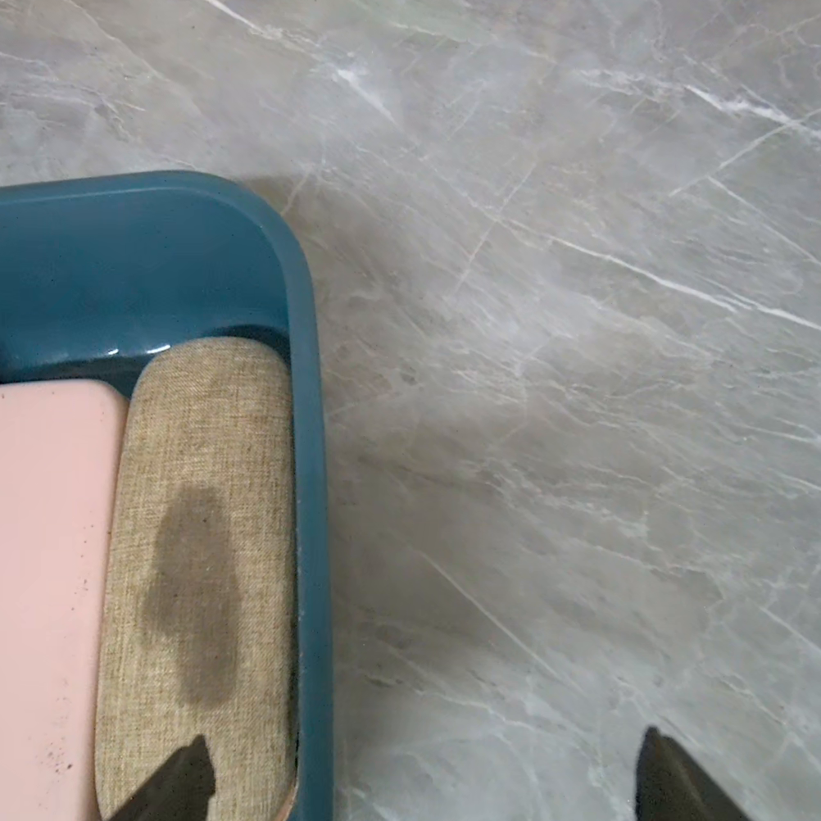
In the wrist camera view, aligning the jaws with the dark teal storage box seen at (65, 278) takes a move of 5.1 in to the left and 2.1 in up.
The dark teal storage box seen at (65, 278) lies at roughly 8.1 in from the camera.
